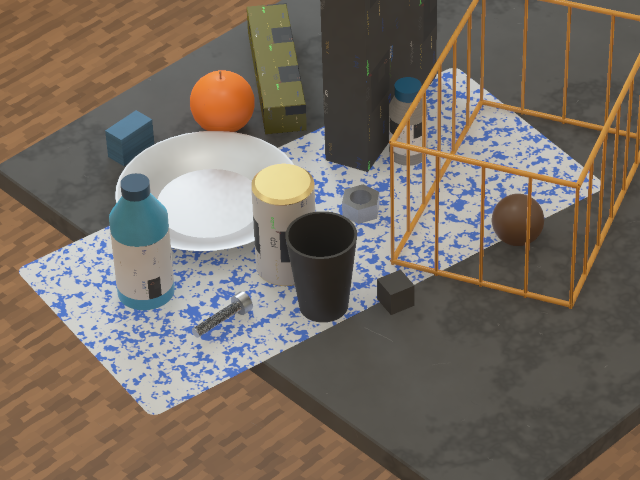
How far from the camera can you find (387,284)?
8.054ft

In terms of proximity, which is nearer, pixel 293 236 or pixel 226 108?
pixel 293 236

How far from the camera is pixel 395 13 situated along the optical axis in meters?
2.578

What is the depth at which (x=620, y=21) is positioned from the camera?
2.840 m

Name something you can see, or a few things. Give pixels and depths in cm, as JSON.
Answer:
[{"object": "plate", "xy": [206, 185], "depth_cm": 262.2}, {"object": "bottle", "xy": [396, 112], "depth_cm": 260.3}]

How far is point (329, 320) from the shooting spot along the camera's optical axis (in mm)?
2455

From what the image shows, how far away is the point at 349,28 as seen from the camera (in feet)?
8.250

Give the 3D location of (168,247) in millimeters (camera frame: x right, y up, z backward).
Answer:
(-158, -8, -2447)

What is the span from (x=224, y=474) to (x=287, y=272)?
85.8cm

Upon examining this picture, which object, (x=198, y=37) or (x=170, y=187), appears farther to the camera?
(x=198, y=37)

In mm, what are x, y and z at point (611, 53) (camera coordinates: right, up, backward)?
(324, 207, -2604)

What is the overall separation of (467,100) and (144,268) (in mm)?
456

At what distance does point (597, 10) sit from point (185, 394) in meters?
0.632

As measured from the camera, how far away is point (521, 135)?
8.794ft

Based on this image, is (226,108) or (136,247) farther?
(226,108)

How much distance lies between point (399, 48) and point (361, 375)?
42.1cm

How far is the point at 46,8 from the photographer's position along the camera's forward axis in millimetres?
4127

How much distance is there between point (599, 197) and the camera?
2.481 meters
